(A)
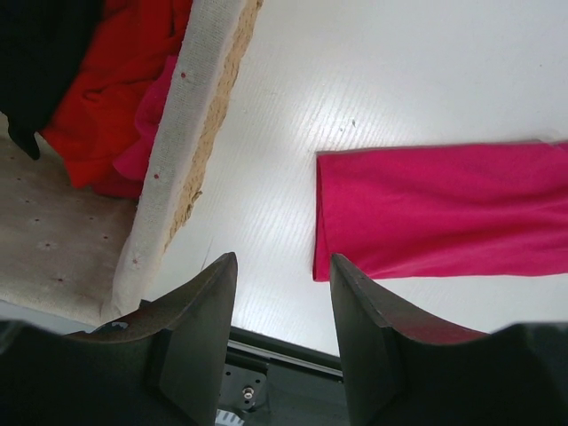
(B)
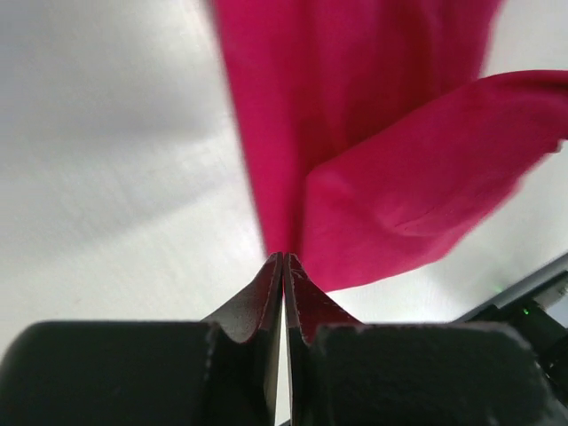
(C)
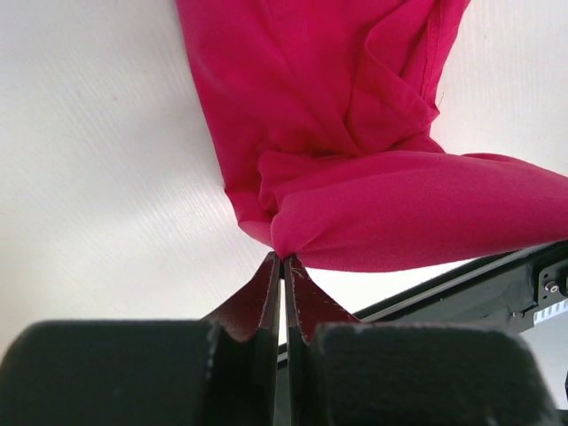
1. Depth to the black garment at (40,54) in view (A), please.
about 22.7 cm
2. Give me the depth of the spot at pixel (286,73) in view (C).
about 24.2 cm
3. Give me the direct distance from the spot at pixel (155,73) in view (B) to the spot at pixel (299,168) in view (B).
about 9.2 cm
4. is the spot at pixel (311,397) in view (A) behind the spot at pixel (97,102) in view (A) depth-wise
yes
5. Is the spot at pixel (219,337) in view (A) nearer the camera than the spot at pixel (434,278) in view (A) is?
yes
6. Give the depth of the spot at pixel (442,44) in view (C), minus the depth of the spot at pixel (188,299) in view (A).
15.4 cm
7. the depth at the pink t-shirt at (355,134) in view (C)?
about 27.5 cm
